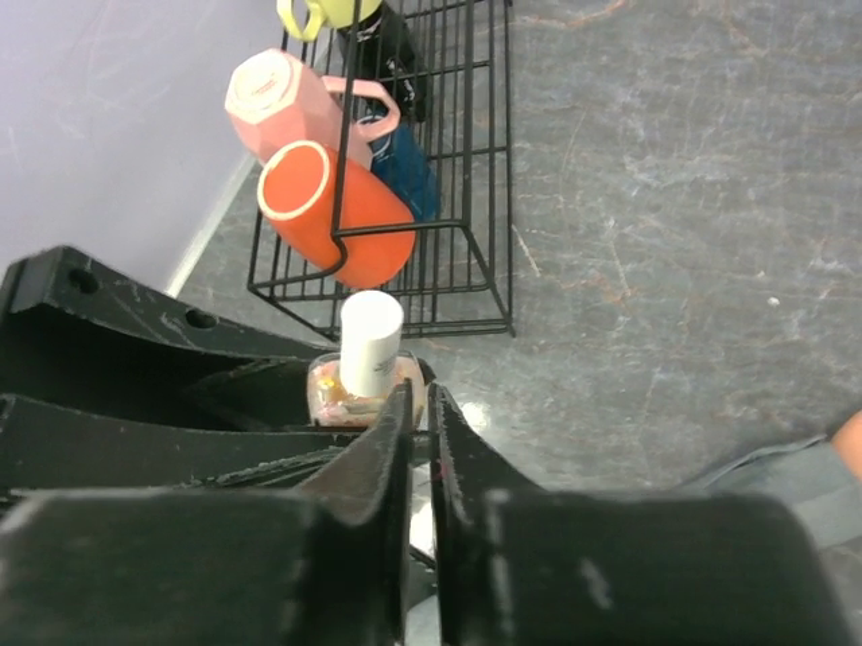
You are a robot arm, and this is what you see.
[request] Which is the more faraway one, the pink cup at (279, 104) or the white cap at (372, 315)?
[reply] The pink cup
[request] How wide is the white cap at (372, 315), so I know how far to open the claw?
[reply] 1.5 cm
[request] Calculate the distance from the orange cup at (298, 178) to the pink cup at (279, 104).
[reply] 6.2 cm
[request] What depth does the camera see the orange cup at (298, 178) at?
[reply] 34.1 cm
